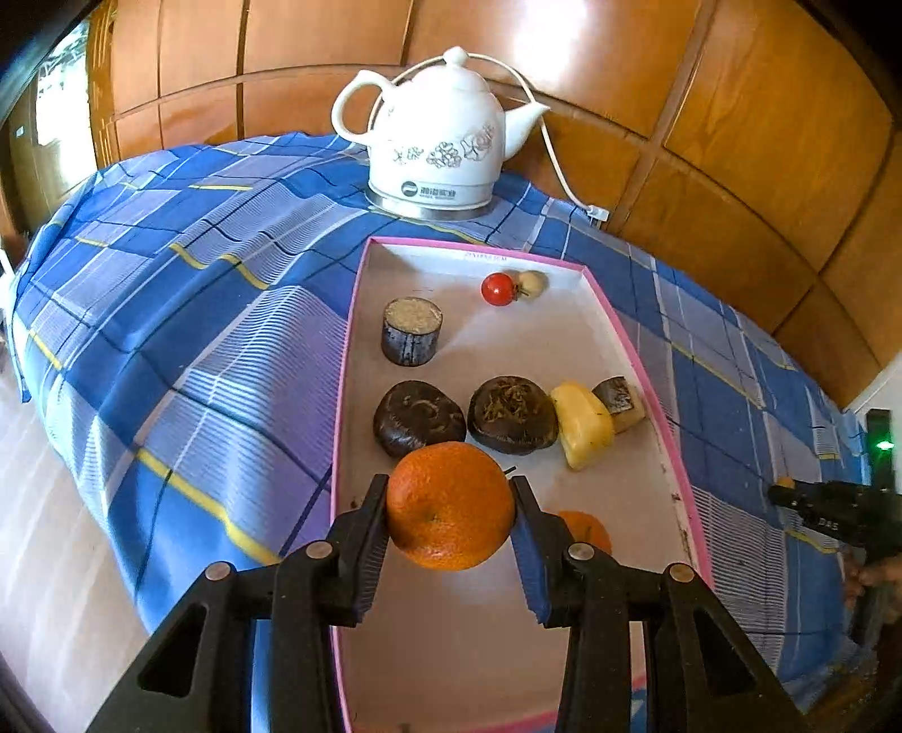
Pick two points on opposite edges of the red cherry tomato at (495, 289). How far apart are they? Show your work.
Actual span ≈ 2.6 cm
Edges: (481, 289), (516, 289)
Span in pixels = 516 - 481 = 35 px
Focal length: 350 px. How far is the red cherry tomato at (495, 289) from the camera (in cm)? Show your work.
Distance from the camera = focal length × actual span / span in pixels = 350 × 2.6 / 35 = 26.0 cm
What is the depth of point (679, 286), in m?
0.387
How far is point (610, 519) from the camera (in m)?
0.172
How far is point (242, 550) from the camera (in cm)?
11.4
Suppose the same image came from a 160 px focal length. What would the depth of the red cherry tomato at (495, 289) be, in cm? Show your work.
Distance from the camera = focal length × actual span / span in pixels = 160 × 2.6 / 35 = 11.9 cm
